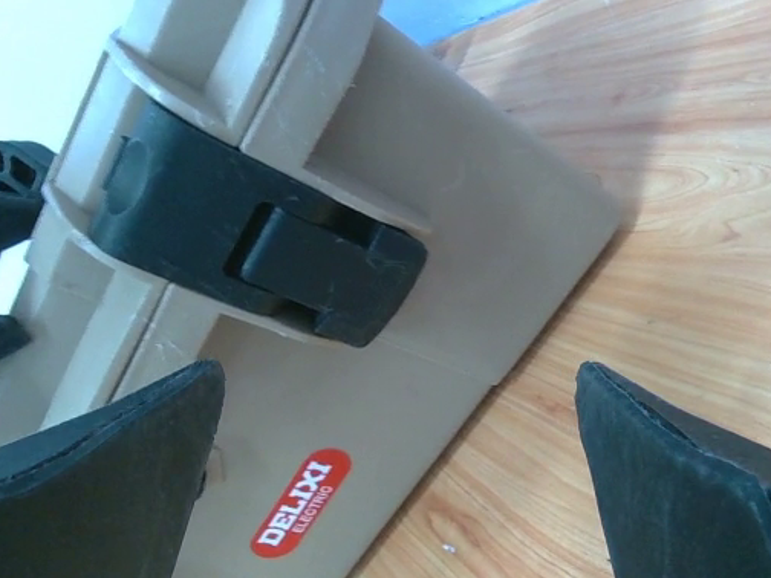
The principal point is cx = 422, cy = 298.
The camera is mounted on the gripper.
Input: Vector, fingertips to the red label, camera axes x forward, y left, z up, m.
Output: [0.146, 0.043, -0.066]
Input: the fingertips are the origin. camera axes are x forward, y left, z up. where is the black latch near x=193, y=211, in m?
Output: [0.036, 0.065, 0.047]
